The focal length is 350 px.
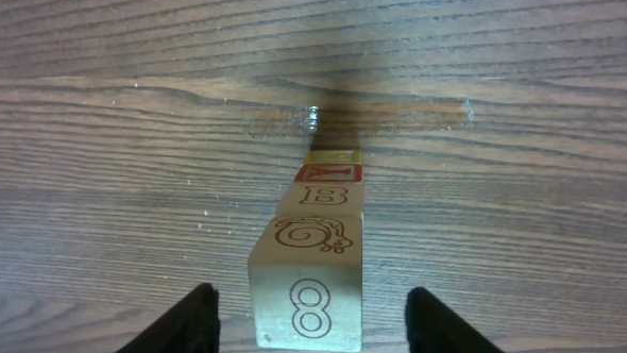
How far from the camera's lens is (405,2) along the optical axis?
0.576 feet

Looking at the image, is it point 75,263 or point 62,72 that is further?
point 75,263

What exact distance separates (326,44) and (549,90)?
4.76 inches

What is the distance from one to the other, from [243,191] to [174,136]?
0.054 m

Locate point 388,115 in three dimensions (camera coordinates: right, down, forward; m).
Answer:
(0.042, -0.034, 0.193)

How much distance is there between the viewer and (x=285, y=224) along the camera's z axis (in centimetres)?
10.9

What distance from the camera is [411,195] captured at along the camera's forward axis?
204 mm

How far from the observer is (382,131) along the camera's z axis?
0.196 m

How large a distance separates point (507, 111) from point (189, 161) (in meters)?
0.187

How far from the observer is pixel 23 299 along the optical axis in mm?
270

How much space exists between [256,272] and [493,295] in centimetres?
18.8

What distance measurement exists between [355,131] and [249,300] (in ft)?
0.459

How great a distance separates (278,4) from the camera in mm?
184

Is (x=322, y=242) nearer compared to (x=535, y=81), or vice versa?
(x=322, y=242)

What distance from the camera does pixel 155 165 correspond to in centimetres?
22.1

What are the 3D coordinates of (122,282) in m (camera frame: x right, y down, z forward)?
(-0.139, 0.077, 0.253)

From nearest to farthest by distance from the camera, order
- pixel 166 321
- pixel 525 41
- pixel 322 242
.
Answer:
pixel 166 321
pixel 322 242
pixel 525 41

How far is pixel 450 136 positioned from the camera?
192 millimetres

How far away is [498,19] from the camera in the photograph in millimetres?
172

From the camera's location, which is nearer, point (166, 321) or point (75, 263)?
point (166, 321)

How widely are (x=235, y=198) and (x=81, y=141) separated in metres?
0.106

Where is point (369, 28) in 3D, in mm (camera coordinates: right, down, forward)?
(30, -78, 181)

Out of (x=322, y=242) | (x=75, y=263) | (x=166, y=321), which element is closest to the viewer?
(x=166, y=321)
